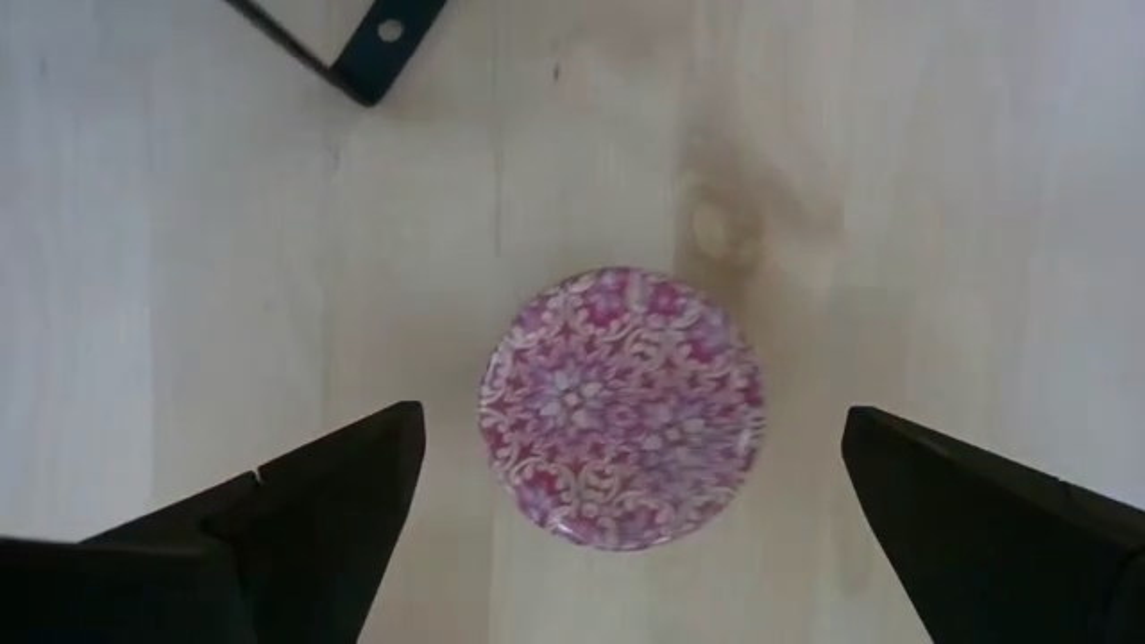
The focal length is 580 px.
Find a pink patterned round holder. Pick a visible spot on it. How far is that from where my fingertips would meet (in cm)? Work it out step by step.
Where the fingertips would meet: pixel (631, 429), depth ≈ 11.0 cm
Pink patterned round holder: pixel (623, 410), depth ≈ 12.3 cm
Ahead = object depth - fingertip depth = 12.3 - 11.0 = 1.3 cm
Right of the fingertips ≈ 0.0 cm
Down from the fingertips ≈ -0.2 cm
Straight-line distance = √(ahead² + right² + down²) = √(1.3² + 0.0² + (-0.2)²) = 1.3 cm
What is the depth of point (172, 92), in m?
0.15
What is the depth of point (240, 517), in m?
0.06
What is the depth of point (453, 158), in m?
0.16
